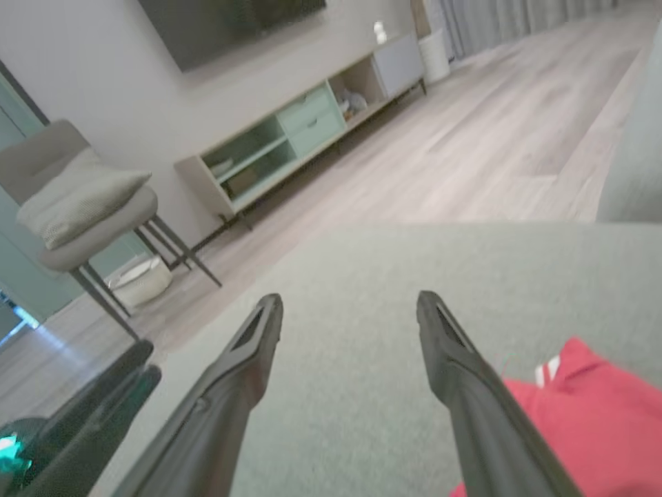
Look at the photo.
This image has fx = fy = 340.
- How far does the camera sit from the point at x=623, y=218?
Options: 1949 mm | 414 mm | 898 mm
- 414 mm
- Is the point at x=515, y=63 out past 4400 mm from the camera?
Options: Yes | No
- No
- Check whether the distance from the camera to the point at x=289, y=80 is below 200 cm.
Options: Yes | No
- No
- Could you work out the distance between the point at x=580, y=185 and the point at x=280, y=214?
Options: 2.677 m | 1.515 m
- 1.515 m
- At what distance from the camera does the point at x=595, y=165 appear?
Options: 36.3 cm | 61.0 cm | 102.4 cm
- 102.4 cm
